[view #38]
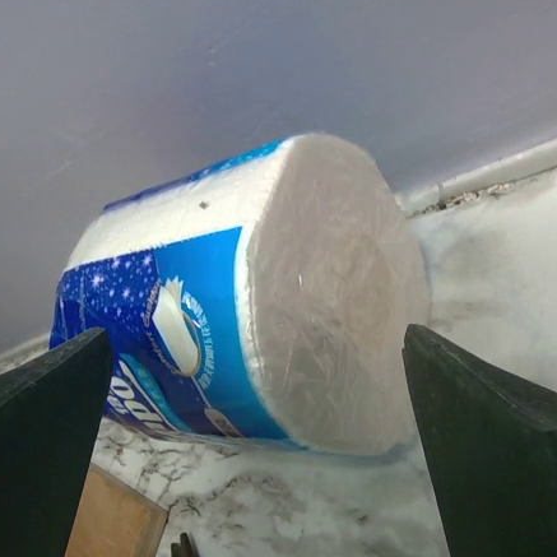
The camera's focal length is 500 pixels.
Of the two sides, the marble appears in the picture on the right.
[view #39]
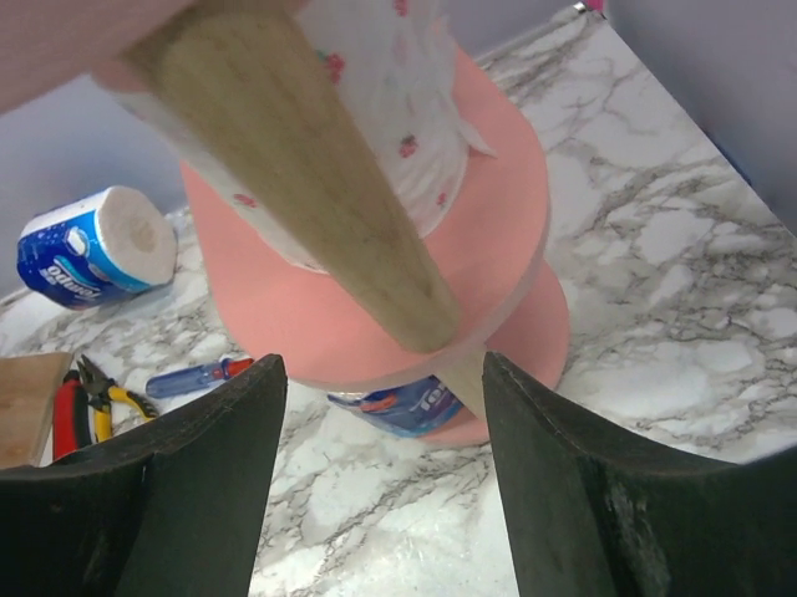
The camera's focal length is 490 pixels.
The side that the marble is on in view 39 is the right.
